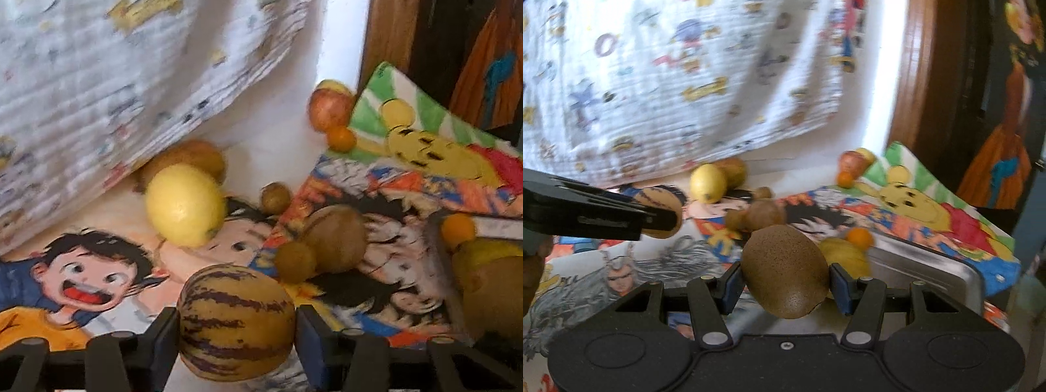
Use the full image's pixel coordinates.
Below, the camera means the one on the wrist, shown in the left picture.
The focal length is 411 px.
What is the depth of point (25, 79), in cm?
18.4
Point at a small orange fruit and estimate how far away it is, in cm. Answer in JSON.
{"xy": [458, 228], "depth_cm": 30.5}
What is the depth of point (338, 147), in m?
0.48
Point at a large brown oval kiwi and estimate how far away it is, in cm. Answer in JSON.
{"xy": [518, 306], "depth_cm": 13.9}
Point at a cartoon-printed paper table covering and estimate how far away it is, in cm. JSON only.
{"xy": [24, 309], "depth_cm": 22.0}
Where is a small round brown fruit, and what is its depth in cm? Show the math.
Position in the image: (296, 260)
Edges: (293, 239), (297, 284)
Size in pixels = sqrt((297 - 293)^2 + (284 - 239)^2) = 45 px
Physical size: about 2.9 cm
Distance = focal length * physical size / size in pixels = 411 * 2.9 / 45 = 26.5 cm
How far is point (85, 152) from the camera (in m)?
0.24
